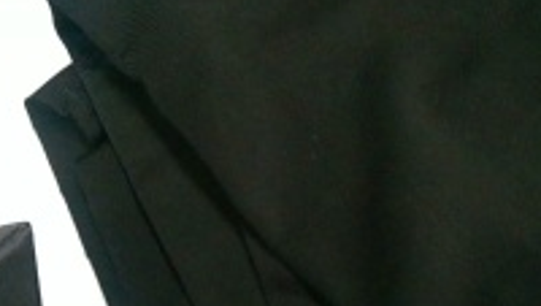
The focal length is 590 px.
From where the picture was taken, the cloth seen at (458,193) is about 4.6in away.
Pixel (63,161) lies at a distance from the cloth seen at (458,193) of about 3.5in.
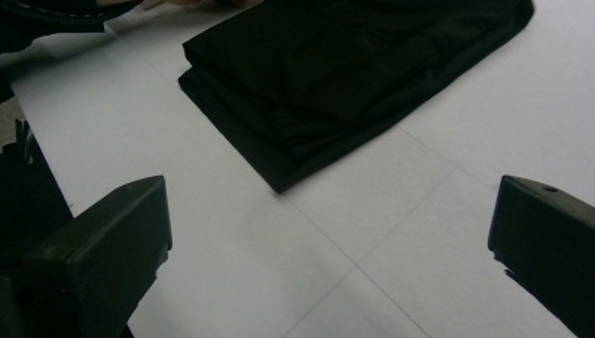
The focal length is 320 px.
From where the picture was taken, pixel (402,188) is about 7.8in away.
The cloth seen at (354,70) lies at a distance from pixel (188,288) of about 7.0in.
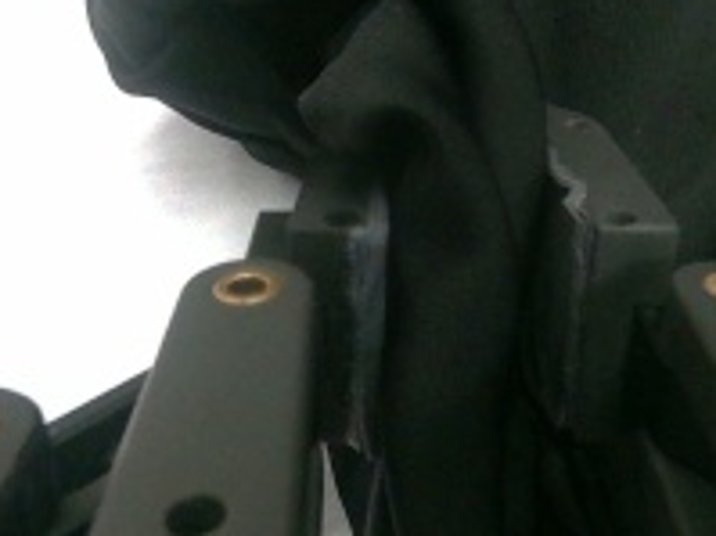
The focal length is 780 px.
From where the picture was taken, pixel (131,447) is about 2.4in away.
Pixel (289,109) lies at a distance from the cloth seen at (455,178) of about 1.3in.
